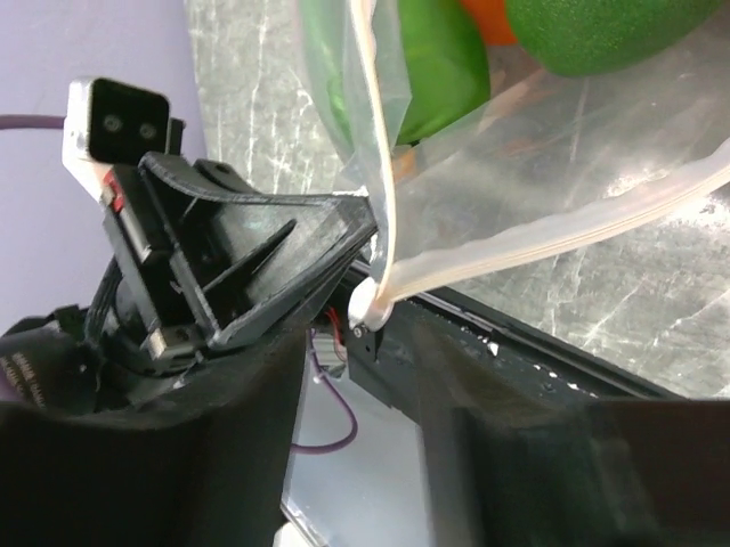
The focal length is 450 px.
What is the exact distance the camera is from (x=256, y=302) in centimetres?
18.4

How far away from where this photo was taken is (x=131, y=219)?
0.628ft

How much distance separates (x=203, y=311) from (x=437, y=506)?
13.2 cm

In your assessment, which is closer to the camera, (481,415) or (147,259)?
(481,415)

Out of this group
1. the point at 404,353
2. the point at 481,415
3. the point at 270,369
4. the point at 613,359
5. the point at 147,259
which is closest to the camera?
the point at 481,415

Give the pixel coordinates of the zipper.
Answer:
(548, 244)

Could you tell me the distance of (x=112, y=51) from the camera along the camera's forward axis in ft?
1.711

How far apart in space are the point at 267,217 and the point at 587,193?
0.164 m

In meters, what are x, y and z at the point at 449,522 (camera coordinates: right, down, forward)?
(0.012, 0.041, 0.072)

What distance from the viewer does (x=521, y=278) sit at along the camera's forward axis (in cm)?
28.0

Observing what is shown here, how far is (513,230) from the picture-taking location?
0.894 feet

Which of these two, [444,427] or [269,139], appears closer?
[444,427]

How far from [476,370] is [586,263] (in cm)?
17.7

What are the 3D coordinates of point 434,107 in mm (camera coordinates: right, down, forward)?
(26, -71, 194)

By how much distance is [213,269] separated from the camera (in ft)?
0.634

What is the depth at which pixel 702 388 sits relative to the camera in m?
0.218

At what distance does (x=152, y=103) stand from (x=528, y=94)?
0.201 metres

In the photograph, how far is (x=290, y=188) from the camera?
1.531 feet
